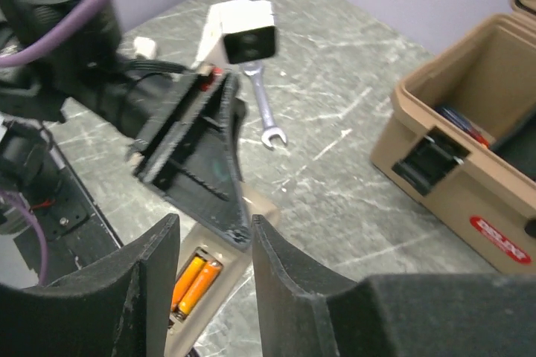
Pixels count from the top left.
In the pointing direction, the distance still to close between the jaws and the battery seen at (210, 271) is 11 mm.
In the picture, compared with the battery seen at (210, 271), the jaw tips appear higher.
